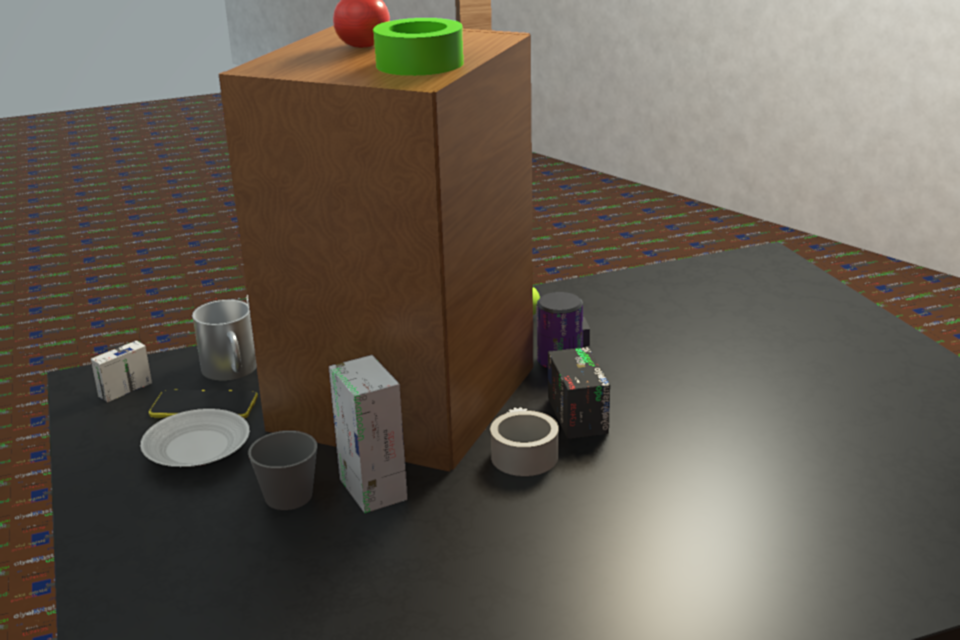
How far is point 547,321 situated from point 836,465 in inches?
19.36

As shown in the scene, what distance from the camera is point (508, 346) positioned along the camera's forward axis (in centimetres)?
174.2

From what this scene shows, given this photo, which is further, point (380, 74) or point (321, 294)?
point (321, 294)

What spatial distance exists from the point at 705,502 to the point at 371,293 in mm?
524

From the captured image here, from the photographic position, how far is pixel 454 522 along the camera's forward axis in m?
1.499

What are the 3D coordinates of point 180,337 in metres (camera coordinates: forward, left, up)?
(3.538, 0.924, -0.054)

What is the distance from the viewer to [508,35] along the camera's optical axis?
1627 millimetres

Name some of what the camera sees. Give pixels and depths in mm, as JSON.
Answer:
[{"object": "phone", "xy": [203, 400], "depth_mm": 1786}, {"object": "plate", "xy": [195, 437], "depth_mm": 1697}]

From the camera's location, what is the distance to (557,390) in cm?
170.3

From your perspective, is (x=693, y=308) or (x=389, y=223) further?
(x=693, y=308)

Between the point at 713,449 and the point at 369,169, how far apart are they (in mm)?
633

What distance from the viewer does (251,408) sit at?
1.770m

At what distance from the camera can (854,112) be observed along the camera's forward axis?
3.854m

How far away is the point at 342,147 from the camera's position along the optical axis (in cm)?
144.7

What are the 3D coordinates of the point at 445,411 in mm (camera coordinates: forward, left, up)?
(1563, 47, -125)

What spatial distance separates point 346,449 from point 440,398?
0.144m

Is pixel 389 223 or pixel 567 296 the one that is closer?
pixel 389 223

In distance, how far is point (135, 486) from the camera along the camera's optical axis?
159.5 cm
